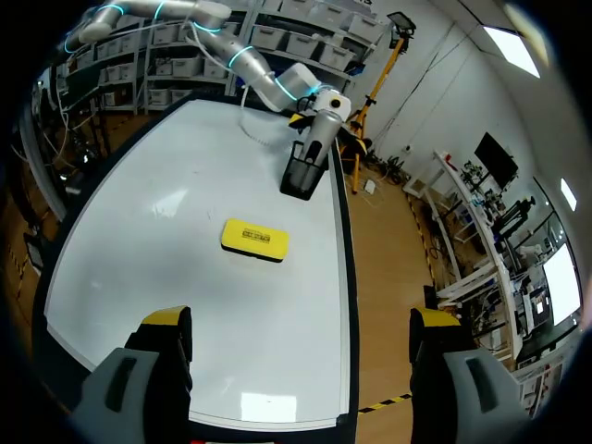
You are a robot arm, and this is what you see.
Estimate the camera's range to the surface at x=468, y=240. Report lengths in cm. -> 229 centimetres
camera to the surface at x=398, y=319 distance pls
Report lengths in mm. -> 1215 millimetres
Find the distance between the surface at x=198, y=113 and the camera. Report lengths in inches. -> 21 inches
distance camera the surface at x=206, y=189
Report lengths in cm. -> 36 centimetres
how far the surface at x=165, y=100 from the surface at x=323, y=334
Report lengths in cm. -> 268 centimetres
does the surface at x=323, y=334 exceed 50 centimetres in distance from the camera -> no
